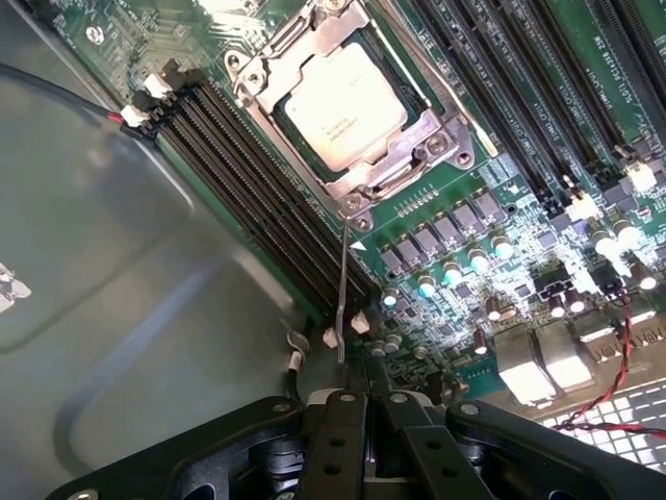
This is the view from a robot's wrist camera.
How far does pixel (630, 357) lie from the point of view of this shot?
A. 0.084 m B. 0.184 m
B. 0.184 m

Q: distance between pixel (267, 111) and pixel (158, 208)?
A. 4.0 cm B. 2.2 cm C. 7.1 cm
C. 7.1 cm

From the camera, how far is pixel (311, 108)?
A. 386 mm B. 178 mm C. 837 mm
B. 178 mm

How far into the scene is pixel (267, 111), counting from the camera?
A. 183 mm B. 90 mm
A. 183 mm

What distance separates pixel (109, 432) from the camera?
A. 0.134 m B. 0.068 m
A. 0.134 m

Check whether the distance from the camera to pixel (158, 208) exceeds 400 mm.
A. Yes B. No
B. No

